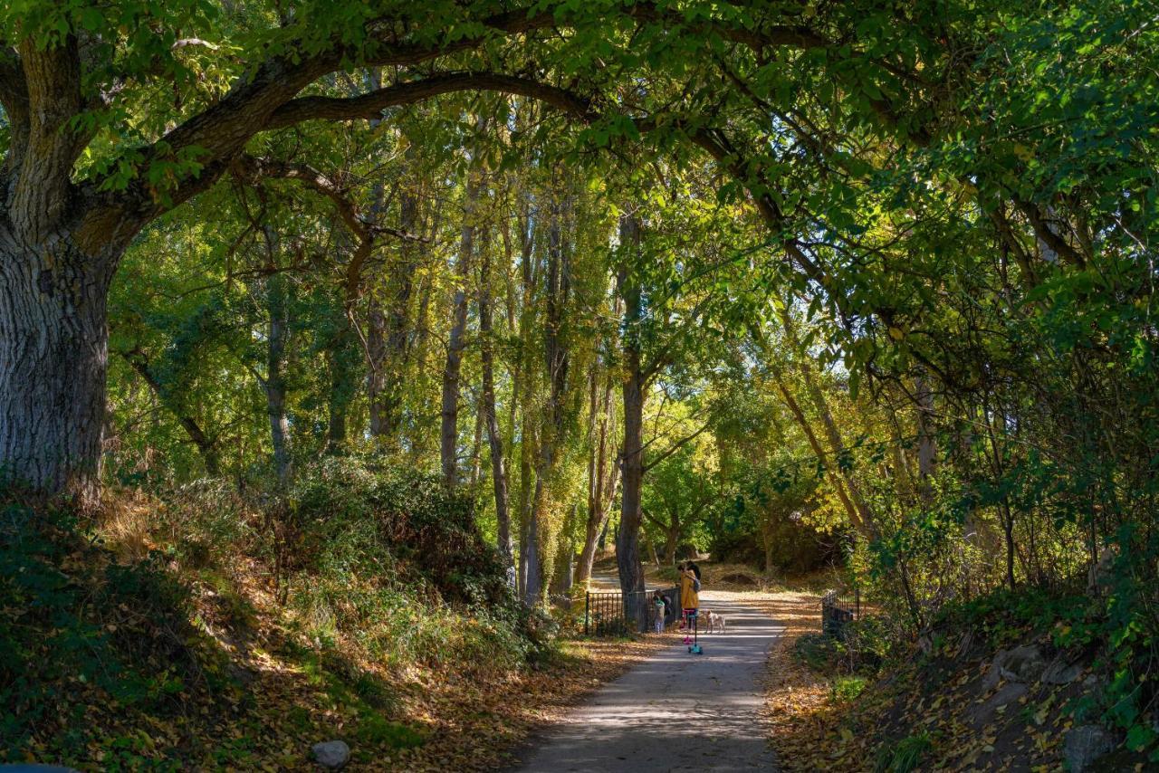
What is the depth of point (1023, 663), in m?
7.02
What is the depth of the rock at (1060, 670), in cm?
640.6
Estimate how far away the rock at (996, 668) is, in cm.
737.1
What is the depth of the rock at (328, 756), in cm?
807.0
